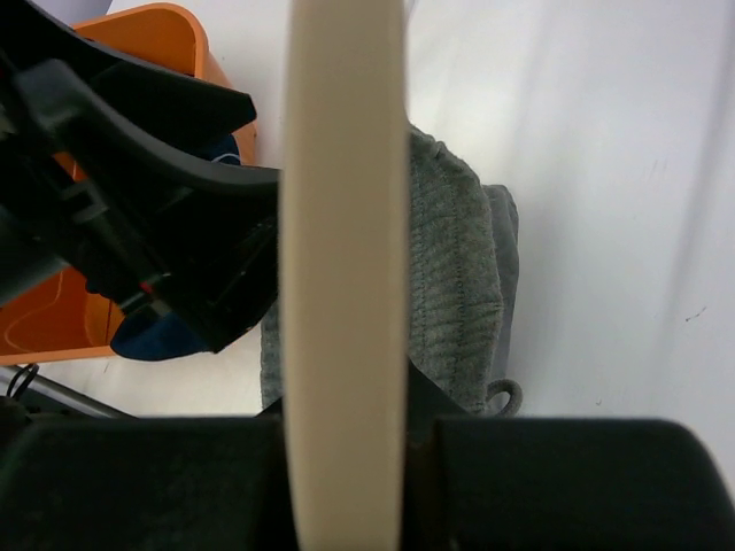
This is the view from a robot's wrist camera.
Q: For this image, determine the depth of pixel (532, 171). [mm] Leave out the unit.
A: 517
Q: What's the length of the vector from pixel (89, 338) to pixel (523, 326)? [mm] Leave out the unit.
A: 538
Q: Determine whether pixel (500, 369) or pixel (89, 338) is closer to the camera.
A: pixel (500, 369)
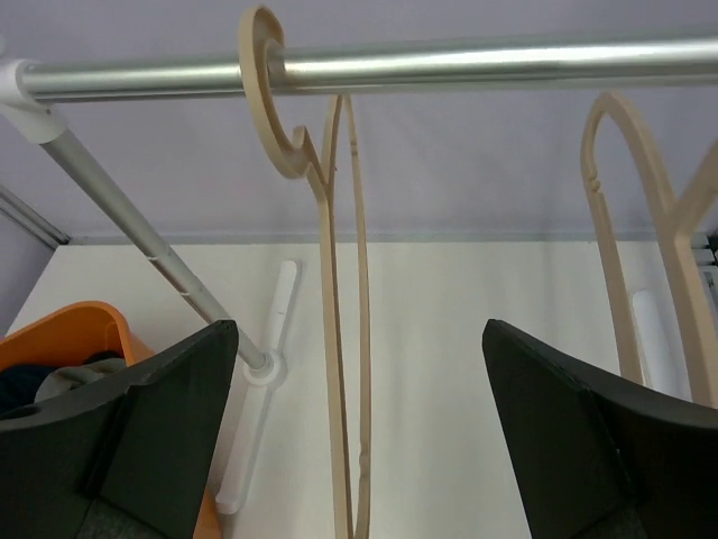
Q: For this image, determine the depth of pixel (439, 356). [mm] Leave out the unit.
A: 613
Q: What's the length of the vector from pixel (595, 326) to pixel (626, 212)? [mm] Leave out the unit.
A: 182
Q: Determine whether pixel (539, 390) or pixel (595, 326) is closer to the camera.
A: pixel (539, 390)
